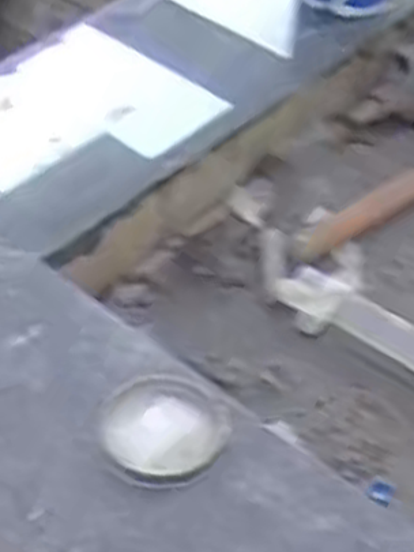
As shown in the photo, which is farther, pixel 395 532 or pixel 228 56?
pixel 228 56

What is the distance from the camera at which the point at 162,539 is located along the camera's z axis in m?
0.622

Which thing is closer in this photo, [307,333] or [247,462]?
[247,462]

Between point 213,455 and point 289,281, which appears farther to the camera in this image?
point 289,281

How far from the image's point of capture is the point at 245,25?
4.209 feet

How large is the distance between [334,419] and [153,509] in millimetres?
251

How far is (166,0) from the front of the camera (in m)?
1.420

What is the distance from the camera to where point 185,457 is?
66.0cm

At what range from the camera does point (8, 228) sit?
2.771ft

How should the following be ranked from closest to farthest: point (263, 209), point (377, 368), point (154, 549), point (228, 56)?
1. point (154, 549)
2. point (377, 368)
3. point (263, 209)
4. point (228, 56)

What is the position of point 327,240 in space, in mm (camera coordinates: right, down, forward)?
(117, -33, 1002)

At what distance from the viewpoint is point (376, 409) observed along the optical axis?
2.775 ft

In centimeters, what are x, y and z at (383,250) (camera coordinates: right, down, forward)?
(17.4, -2.4, 101.4)

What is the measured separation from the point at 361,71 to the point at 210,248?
0.335 meters

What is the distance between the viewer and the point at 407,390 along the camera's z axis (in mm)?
858

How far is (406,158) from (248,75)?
10.19 inches

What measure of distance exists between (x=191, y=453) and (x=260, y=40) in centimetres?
70.6

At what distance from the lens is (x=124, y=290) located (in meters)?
0.967

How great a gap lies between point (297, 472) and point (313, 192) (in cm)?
53.9

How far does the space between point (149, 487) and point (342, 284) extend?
0.349 metres

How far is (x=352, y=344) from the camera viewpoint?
2.923ft

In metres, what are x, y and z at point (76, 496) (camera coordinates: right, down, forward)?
(-0.085, 0.144, 0.641)

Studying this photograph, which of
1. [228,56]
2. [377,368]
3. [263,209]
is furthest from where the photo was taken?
[228,56]
